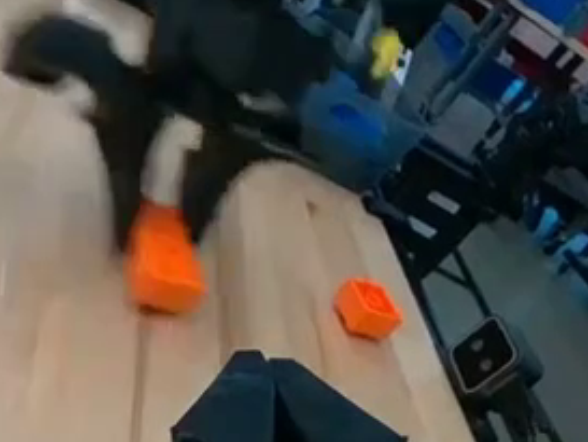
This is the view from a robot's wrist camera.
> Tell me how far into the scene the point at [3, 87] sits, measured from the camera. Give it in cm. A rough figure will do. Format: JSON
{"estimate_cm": 45}
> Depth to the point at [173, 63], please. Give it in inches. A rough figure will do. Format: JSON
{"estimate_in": 14}
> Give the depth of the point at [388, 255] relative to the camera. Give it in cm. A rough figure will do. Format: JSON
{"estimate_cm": 61}
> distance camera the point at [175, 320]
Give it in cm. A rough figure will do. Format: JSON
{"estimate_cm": 36}
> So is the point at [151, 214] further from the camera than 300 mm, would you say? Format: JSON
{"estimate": true}
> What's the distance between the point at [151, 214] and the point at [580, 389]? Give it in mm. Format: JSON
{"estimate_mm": 2832}
